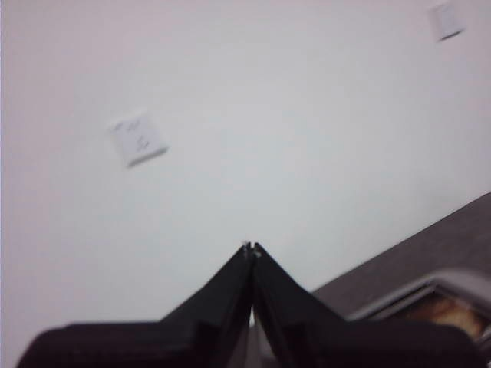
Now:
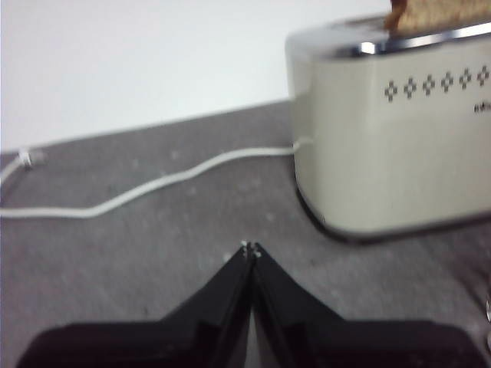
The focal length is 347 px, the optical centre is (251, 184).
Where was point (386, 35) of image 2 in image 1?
out of view
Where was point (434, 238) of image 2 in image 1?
out of view
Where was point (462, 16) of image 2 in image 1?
out of view
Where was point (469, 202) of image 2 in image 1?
out of view
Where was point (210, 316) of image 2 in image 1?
on the gripper
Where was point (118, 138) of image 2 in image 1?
out of view
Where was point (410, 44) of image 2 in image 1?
out of view
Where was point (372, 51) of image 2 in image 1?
out of view
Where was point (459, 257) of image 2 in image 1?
out of view
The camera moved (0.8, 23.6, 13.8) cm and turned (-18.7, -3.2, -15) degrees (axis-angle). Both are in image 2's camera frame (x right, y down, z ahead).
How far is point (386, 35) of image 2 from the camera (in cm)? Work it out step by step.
Match in image 1: out of view, so can't triangulate
Depth by eye ≈ 23.9 cm
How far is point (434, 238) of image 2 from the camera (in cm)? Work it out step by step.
Match in image 1: out of view, so can't triangulate
Depth by eye ≈ 31.7 cm
